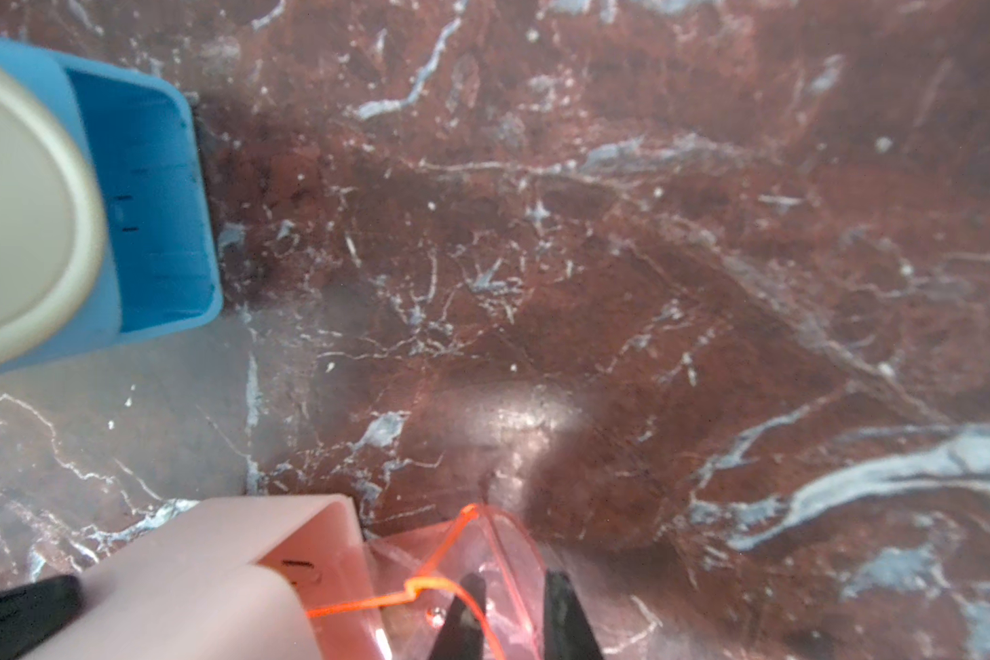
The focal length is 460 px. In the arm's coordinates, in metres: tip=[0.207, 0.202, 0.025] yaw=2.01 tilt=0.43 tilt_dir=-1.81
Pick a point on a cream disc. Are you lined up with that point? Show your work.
Cream disc: pixel (11, 203)
Spot straight below the gripper: (538, 546)
Offset right in the picture ≈ -0.075 m
Offset up in the picture ≈ 0.073 m
Picture right, in the arm's axes = (cos(yaw), sin(yaw)) = (cos(2.01), sin(2.01)) = (-0.425, 0.905)
Picture up, in the arm's axes = (-sin(yaw), cos(yaw)) = (-0.905, -0.425)
Move = offset right · picture right + offset up · picture up = -0.075 · (-0.425, 0.905) + 0.073 · (-0.905, -0.425) = (-0.034, -0.099) m
Target = tip + move = (0.207, 0.202) + (-0.034, -0.099) = (0.173, 0.103) m
Distance to move = √((-0.034)² + (-0.099)²) = 0.105 m
Lined up (within 0.02 m)? 0.105 ≥ 0.02, so no
